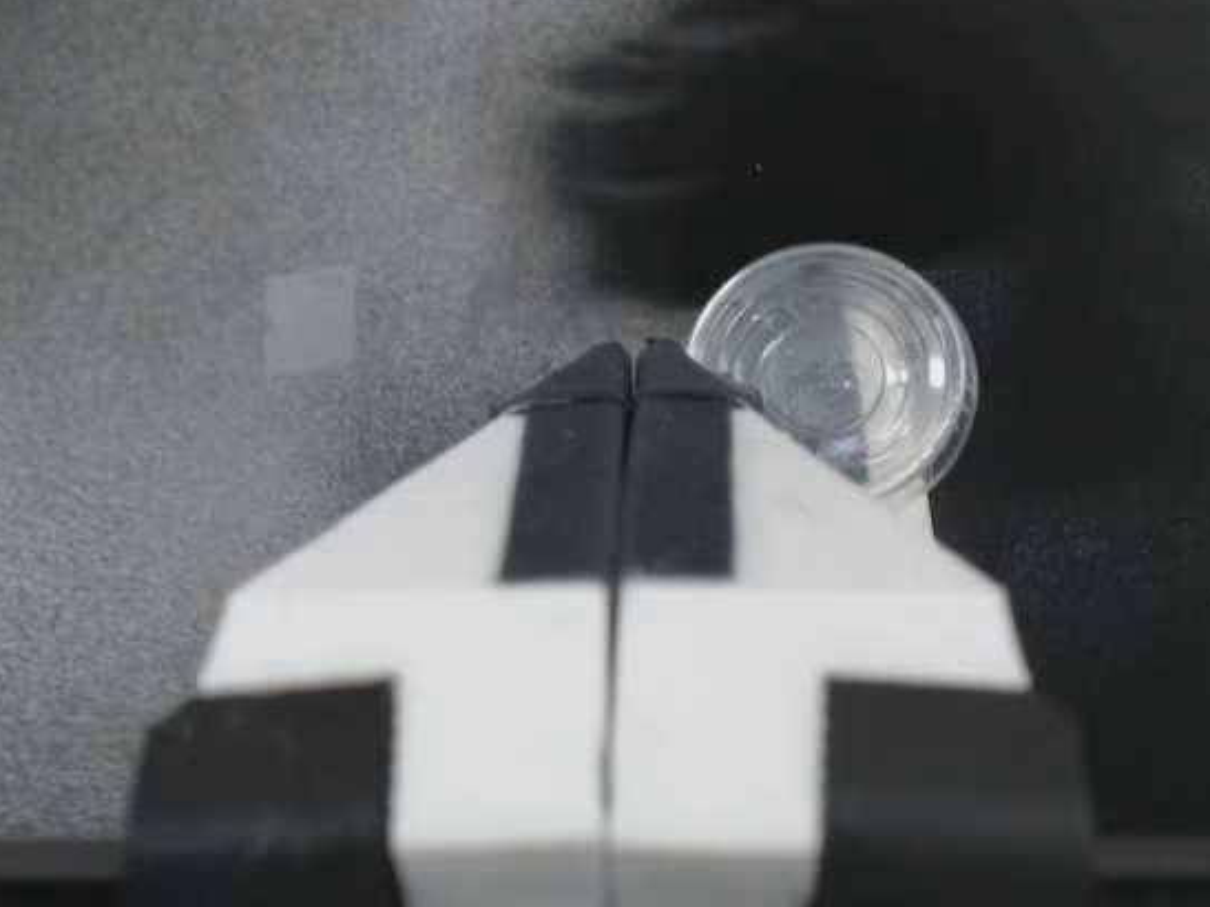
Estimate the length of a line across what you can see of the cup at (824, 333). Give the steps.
True size ≈ 5.0 cm
Edge pixels: (739, 270), (968, 440)
Size in the image = √((968 - 739)² + (440 - 270)²) = 285 px
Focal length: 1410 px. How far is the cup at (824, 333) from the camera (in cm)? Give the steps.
Depth = focal length · true size / size in the image = 1410 · 5.0 / 285 = 24.7 cm
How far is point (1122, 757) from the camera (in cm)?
22.9
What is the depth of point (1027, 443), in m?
0.248
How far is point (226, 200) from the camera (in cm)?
29.5
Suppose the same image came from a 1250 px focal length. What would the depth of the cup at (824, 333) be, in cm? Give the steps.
Depth = focal length · true size / size in the image = 1250 · 5.0 / 285 = 21.9 cm
